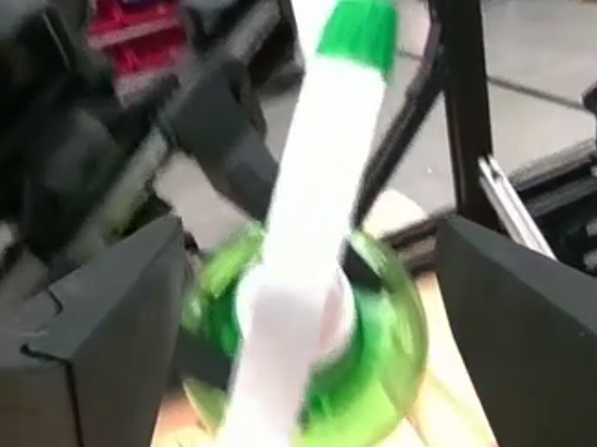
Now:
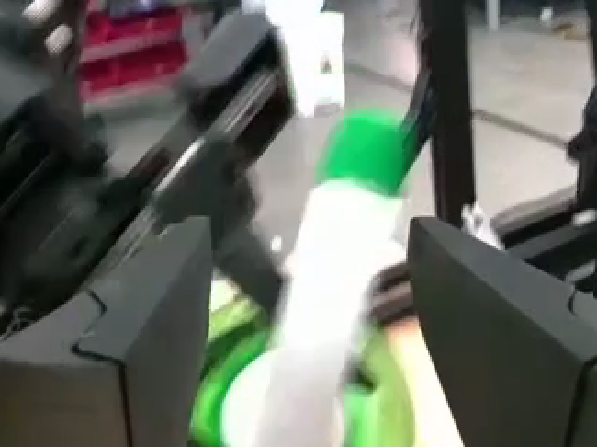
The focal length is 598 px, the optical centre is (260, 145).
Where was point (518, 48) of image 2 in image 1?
[535, 14]
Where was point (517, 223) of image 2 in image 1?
[535, 179]
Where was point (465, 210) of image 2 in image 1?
[481, 161]
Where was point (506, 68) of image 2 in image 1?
[522, 35]
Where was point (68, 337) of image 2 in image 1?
on the gripper
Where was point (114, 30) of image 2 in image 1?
[126, 17]
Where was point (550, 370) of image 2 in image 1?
on the gripper
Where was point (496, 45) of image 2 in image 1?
[512, 12]
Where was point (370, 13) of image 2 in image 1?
out of view
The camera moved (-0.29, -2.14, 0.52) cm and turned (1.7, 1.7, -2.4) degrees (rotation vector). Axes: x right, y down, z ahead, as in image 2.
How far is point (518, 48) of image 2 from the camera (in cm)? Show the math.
Match in image 1: (535, 14)
Lens distortion: small
Without the rotation = (535, 14) rotated by (-1.7, -1.7, 2.4) degrees = (517, 45)
Disparity in y = 45 − 48 = -3 px, too small to triangulate
Estimated depth ≈ 484.3 cm
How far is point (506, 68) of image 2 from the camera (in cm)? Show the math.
Match in image 1: (522, 35)
Lens distortion: small
Without the rotation = (522, 35) rotated by (-1.7, -1.7, 2.4) degrees = (504, 65)
Disparity in y = 65 − 68 = -3 px, too small to triangulate
Estimated depth ≈ 436.2 cm
